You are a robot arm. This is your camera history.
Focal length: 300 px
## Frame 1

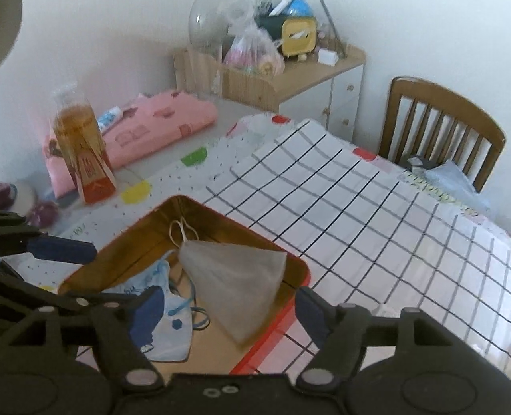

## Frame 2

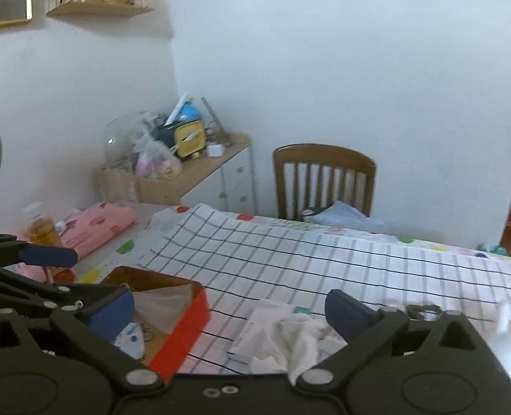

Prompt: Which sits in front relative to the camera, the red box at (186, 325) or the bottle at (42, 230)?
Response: The red box

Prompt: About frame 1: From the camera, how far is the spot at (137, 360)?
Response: 6 centimeters

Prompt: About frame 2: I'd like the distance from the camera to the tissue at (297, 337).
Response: 34 centimeters

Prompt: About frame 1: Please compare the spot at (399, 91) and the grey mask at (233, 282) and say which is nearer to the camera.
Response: The grey mask at (233, 282)

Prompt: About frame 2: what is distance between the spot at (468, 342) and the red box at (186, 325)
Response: 37 centimeters

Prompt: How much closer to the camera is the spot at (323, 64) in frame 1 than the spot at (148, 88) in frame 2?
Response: 31 centimeters

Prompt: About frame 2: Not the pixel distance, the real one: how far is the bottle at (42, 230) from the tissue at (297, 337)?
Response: 50 centimeters

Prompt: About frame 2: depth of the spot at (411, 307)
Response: 41 centimeters

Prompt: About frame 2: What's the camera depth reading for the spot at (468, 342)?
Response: 6 centimeters

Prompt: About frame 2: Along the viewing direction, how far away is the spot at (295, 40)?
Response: 108 centimeters

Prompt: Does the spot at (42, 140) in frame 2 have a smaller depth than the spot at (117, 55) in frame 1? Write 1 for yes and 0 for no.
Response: 0

